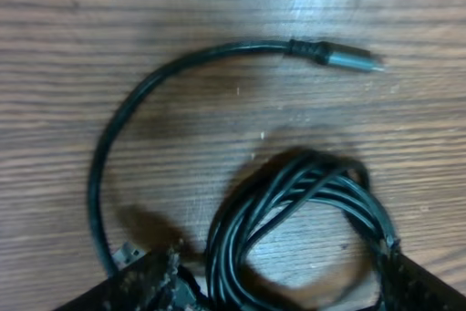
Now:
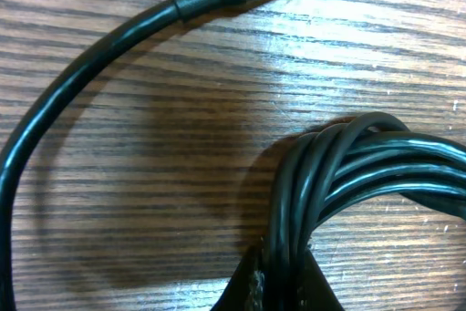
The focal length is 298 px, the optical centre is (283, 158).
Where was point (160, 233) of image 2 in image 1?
[171, 187]
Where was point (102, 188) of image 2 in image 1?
[131, 161]
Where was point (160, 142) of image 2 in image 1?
[164, 129]
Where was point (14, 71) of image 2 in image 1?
[70, 93]
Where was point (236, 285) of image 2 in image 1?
on the gripper
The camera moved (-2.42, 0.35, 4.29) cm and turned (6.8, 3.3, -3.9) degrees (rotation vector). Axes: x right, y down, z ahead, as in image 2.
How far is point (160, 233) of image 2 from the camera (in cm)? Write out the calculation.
Match in image 1: (171, 187)
Lens distortion: small
Corrected for the turn = (171, 187) rotated by (-6.8, -3.3, 3.9) degrees = (146, 216)
Disparity in y = 216 - 233 = -17 px
Pixels from centre = 216 - 158 = 58 px
Depth = (focal length * move down - pixels from centre * move ahead) / disparity = (298 * 0.35 - 58 * 4.29) / (-17) = (104.3 - 248.82) / (-17) = -144.52 / (-17) = 8.5 cm
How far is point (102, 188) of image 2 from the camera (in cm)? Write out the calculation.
Match in image 1: (131, 161)
Lens distortion: small
Corrected for the turn = (131, 161) rotated by (-6.8, -3.3, 3.9) degrees = (107, 186)
Disparity in x = 107 - 102 = 5 px, too small to triangulate
Estimated depth ~ 8.4 cm
